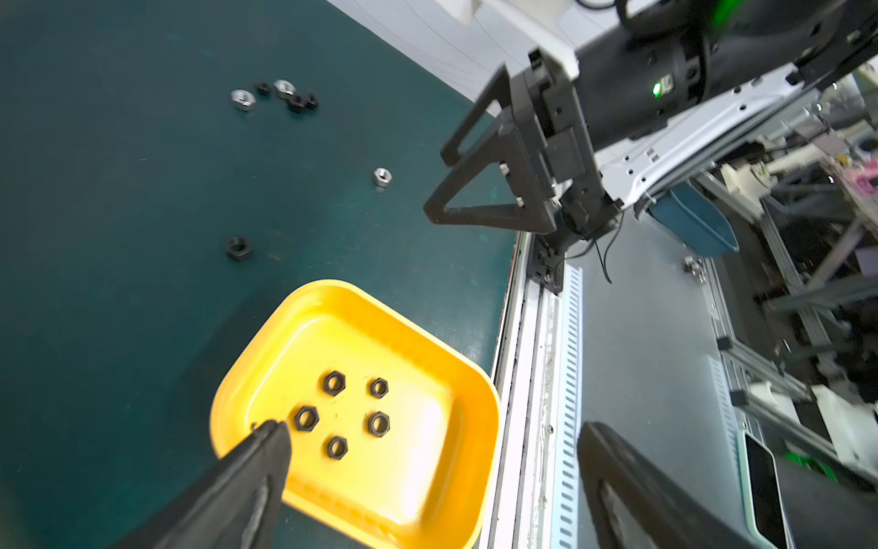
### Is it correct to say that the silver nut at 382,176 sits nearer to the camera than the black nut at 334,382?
no

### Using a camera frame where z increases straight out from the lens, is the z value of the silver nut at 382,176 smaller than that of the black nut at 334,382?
no

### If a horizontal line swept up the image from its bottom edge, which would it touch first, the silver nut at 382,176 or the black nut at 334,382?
the black nut

